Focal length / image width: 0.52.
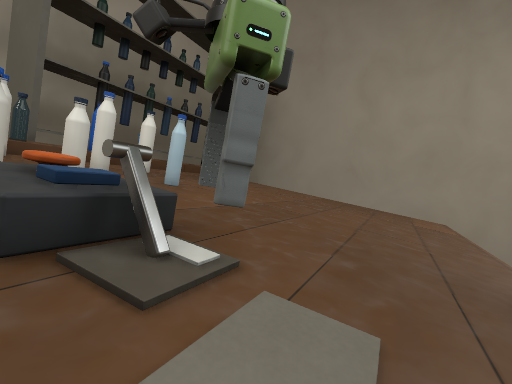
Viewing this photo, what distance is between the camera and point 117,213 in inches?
11.06

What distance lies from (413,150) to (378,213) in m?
1.160

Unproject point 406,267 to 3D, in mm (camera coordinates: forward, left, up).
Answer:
(400, -219, -110)

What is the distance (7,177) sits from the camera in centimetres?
25.2

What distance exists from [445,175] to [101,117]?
219.4 centimetres

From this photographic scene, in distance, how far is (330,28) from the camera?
2.385 metres

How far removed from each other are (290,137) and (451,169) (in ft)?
4.177

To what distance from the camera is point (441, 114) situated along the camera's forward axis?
6.621 feet

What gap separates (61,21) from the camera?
1.442 m

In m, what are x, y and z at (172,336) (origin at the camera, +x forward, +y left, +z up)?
(0.155, 0.047, -0.081)

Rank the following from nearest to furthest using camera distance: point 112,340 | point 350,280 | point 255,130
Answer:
point 112,340, point 255,130, point 350,280

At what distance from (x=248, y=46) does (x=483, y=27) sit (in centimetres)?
255.5

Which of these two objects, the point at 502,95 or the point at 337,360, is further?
the point at 502,95

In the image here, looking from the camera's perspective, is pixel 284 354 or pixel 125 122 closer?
pixel 284 354

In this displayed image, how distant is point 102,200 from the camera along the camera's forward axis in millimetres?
263

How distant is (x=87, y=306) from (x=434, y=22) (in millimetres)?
2701

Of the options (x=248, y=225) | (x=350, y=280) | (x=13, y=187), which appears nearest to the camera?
(x=13, y=187)

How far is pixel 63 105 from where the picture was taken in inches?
60.32

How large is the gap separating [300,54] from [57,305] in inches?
107.81

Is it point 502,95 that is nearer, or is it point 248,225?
point 248,225

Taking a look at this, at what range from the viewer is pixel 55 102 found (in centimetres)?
149.5

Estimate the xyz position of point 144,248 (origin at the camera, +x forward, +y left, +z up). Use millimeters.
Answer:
(260, 105, -53)

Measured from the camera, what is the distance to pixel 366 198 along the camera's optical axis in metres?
2.247
